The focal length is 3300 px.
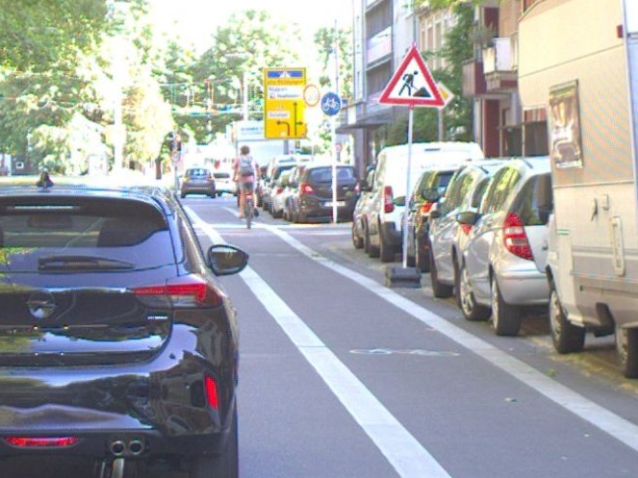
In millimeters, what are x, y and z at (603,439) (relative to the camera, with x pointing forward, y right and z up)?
(18745, 1610, -1125)

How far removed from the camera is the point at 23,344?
1352 cm

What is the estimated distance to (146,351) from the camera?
44.4ft

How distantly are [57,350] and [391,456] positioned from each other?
4.14m

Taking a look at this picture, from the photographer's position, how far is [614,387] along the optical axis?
2307 centimetres

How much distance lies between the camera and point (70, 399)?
44.0ft

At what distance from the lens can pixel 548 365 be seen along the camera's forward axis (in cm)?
2527

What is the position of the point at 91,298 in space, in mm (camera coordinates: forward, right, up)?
(13314, -917, -239)

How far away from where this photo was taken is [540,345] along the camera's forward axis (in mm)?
27695

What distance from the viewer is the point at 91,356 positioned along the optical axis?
1353 centimetres

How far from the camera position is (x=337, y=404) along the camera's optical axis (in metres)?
20.6

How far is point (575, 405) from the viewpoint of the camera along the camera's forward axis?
2107 cm

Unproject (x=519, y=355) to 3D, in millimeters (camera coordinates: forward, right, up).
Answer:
(26263, 1583, -920)
